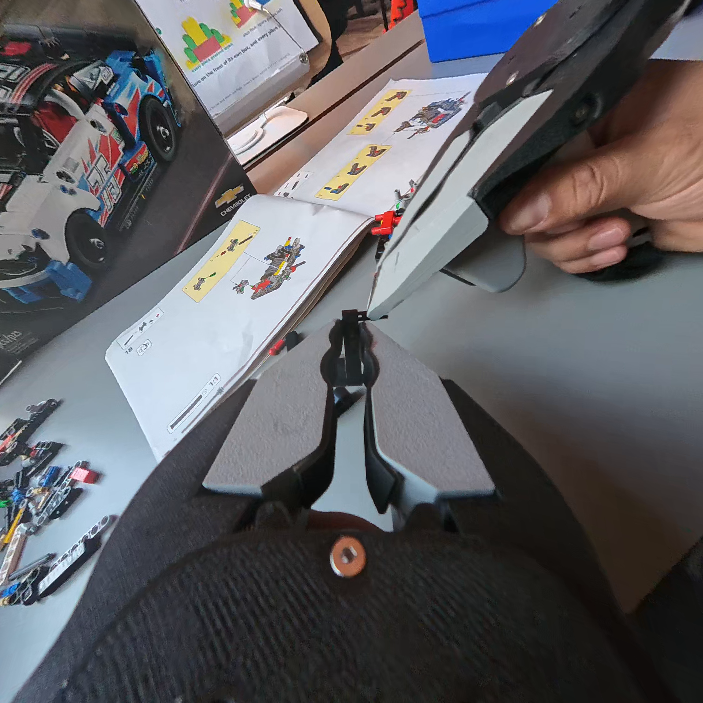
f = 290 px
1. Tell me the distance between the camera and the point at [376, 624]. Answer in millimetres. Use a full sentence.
Judging by eye, the point at [376, 624] is 43mm from the camera.
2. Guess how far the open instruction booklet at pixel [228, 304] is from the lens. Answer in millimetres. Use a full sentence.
Along the camera's viewing axis, the open instruction booklet at pixel [228, 304] is 286mm out.
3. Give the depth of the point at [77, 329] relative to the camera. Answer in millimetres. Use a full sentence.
The range from the camera to the point at [77, 329] is 380mm.
